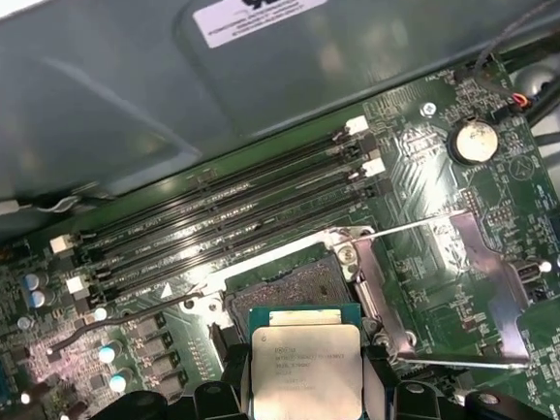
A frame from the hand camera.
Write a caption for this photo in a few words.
Gripper holding a processor over a motherboard
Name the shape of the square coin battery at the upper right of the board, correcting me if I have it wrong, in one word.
Round
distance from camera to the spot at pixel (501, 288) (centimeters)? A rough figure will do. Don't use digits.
nineteen centimetres
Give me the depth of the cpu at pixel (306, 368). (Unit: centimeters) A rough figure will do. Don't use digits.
fifteen centimetres
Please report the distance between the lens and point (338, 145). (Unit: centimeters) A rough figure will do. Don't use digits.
nineteen centimetres
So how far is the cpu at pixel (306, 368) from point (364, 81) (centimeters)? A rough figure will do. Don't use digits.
twelve centimetres
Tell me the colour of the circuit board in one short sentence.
The circuit board is green.
